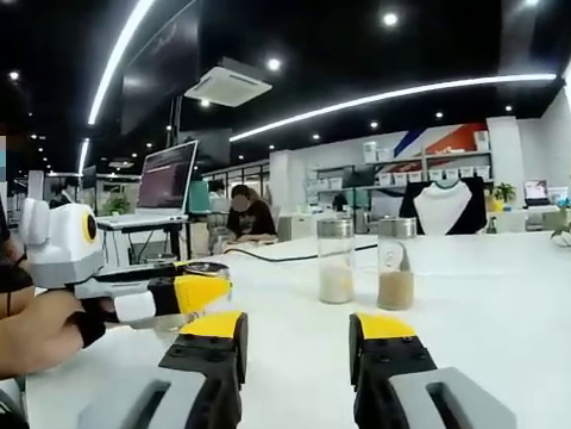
What's the distance from my viewpoint to the point at column 378, row 42?
251cm.

Determine whether the point at column 234, row 4 or the point at column 497, row 260 is closer to the camera.
The point at column 497, row 260.

I need the depth offset of the point at column 230, row 5 relative to the point at column 407, row 281, please.
161cm.

How far does the point at column 424, row 37 lie from the point of view of this shot?
222cm.

